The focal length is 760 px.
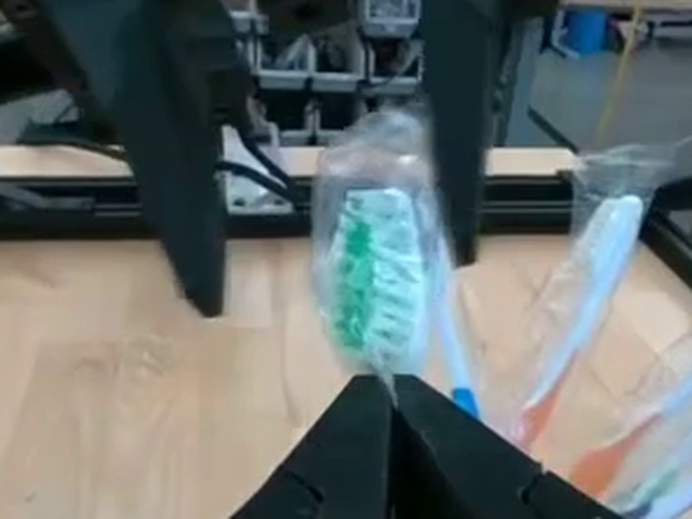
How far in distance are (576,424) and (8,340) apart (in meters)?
0.33

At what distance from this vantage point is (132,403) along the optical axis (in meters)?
0.40

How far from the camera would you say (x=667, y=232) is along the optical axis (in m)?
0.59

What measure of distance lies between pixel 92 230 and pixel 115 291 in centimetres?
7.4

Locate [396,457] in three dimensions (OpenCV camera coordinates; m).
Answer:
(0.006, 0.022, 0.086)

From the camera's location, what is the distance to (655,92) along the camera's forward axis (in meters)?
3.68

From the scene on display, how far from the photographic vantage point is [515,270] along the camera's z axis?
0.55 meters

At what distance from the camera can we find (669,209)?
61.1 centimetres

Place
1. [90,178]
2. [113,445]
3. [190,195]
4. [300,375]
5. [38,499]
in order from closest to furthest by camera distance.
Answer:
[190,195] < [38,499] < [113,445] < [300,375] < [90,178]

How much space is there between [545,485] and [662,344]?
0.45m

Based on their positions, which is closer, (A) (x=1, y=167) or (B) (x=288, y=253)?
(B) (x=288, y=253)

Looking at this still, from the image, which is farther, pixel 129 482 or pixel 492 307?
pixel 492 307

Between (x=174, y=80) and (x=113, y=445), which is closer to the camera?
(x=174, y=80)

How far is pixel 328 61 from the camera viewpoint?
216.7 cm

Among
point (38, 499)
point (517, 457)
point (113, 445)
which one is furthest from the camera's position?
point (113, 445)

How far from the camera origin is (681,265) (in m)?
0.56

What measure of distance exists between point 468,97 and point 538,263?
0.46 metres

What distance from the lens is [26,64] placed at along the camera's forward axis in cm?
18.0

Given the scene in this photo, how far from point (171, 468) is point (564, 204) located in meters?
0.39

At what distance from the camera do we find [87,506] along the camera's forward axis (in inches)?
13.18

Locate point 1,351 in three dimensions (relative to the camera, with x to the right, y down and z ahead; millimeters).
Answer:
(-200, 54, 427)

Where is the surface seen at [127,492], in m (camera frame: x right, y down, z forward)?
(-0.102, 0.109, 0.345)

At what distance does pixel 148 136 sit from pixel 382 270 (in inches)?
1.76
